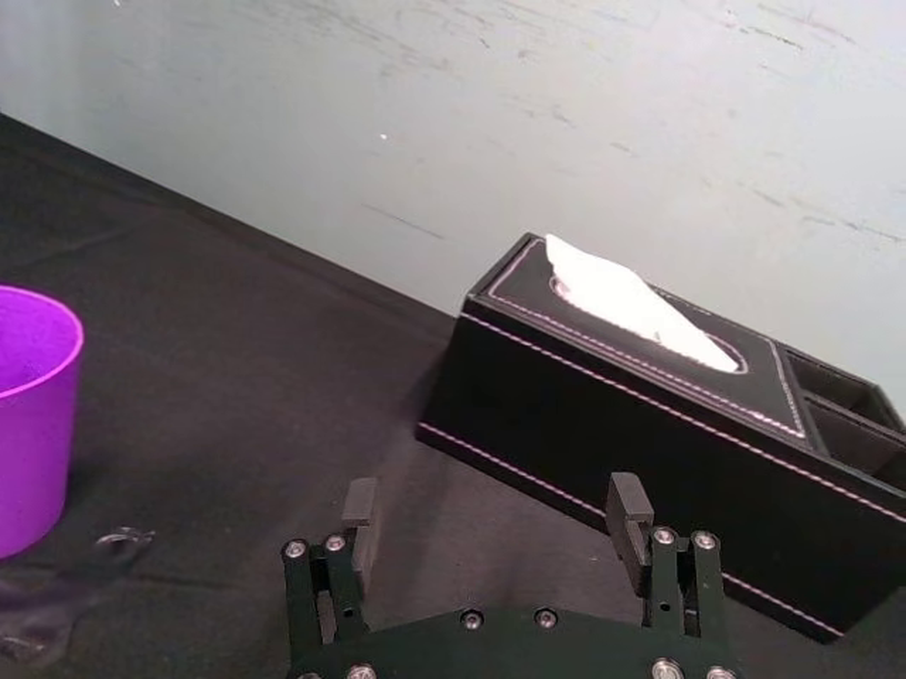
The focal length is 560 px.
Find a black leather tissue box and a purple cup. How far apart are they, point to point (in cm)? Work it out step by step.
Black leather tissue box: at (779, 456), depth ≈ 24.5 cm
Purple cup: at (43, 338), depth ≈ 20.1 cm
Difference across the image ≈ 29.7 cm
Depth difference = 24.5 − 20.1 = 4.4 cm
Total distance = √(difference across the image² + depth difference²) = √(29.7² + 4.4²) = 30.0 cm
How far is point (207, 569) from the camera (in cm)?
21.6
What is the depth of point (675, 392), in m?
0.25
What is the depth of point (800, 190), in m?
0.55
